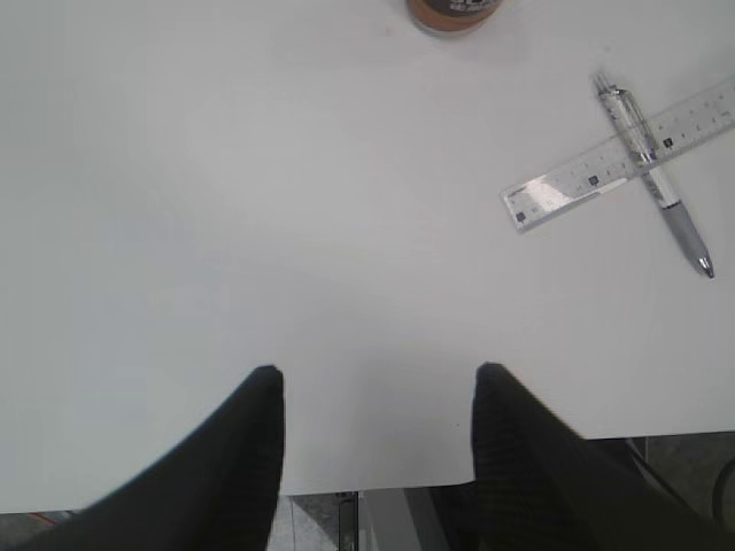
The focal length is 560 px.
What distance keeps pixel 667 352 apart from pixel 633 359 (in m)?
0.023

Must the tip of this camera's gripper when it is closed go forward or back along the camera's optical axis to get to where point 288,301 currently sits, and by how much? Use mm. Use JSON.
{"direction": "forward", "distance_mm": 231}

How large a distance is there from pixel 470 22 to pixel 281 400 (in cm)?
27.1

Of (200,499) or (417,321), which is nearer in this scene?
(200,499)

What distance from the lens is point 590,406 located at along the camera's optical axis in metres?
0.370

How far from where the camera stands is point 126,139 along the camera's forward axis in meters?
0.339

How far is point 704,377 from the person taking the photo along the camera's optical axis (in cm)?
37.4

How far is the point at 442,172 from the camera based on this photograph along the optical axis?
354 mm

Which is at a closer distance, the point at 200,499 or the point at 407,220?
the point at 200,499

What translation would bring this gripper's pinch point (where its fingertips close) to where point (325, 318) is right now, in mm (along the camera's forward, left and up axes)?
(234, 29, -6)

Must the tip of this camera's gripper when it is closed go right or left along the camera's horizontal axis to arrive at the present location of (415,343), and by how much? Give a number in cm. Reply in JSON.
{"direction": "right", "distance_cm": 2.7}

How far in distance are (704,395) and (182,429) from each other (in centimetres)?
33.7

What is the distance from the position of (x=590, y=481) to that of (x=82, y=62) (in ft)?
1.168

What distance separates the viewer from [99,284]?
13.52 inches

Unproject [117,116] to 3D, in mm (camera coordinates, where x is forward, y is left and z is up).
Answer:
(338, 149, 84)

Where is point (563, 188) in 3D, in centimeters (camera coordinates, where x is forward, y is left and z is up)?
(35.7, -12.2, 4.3)

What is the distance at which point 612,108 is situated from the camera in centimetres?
35.4

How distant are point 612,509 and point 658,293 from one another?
0.338 meters

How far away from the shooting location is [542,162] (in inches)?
14.08

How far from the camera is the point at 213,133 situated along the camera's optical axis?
0.342m

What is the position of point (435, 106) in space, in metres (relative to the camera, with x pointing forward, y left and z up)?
(0.351, -0.042, 0.094)

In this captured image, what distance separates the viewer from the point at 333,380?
35.7 centimetres

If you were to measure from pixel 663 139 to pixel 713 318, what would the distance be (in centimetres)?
12.2

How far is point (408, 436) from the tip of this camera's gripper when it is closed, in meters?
0.257

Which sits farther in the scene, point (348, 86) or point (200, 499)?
point (348, 86)
